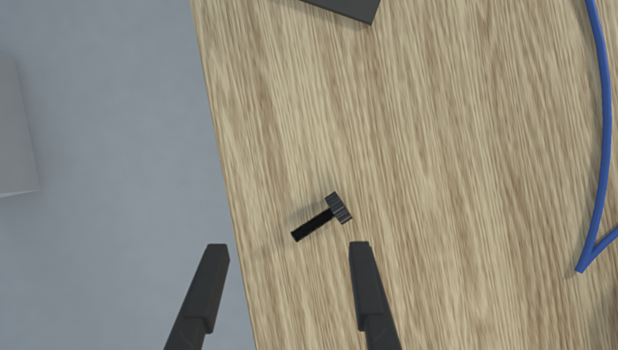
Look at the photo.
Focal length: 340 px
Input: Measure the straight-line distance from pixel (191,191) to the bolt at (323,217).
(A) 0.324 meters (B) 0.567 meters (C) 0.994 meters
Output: (C)
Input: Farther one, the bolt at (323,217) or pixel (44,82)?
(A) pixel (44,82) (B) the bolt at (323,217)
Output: (A)
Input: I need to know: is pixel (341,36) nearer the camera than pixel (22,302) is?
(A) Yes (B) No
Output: (A)
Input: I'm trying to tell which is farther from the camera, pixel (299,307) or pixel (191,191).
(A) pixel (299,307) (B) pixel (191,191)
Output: (B)
